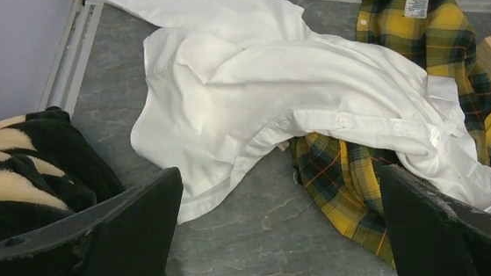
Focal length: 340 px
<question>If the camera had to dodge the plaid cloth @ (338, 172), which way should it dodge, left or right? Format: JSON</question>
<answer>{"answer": "left"}</answer>
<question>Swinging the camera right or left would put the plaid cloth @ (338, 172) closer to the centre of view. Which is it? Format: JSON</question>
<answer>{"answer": "right"}</answer>
